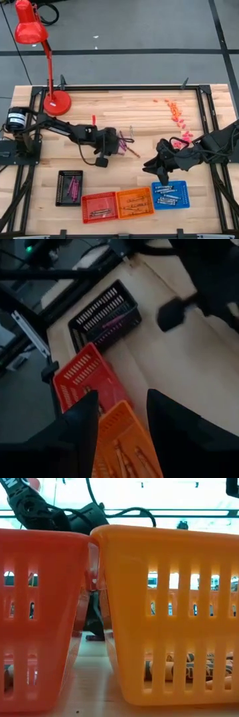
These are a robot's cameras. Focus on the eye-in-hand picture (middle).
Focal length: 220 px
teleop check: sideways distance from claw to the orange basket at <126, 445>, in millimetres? Maybe 26 mm to the right.
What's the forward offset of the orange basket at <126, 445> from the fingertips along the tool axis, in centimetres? Looks like 18.0 cm.
